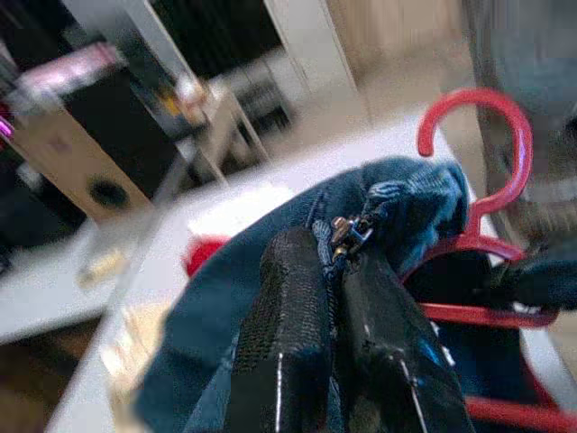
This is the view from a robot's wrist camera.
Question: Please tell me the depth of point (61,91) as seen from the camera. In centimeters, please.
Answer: ~86.0 centimeters

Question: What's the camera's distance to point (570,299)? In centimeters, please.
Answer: ~13.6 centimeters

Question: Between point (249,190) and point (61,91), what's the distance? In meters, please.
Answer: ~0.507 meters

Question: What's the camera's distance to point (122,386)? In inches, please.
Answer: ~20.7 inches

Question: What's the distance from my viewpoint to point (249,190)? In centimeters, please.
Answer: ~86.5 centimeters

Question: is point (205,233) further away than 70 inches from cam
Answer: no

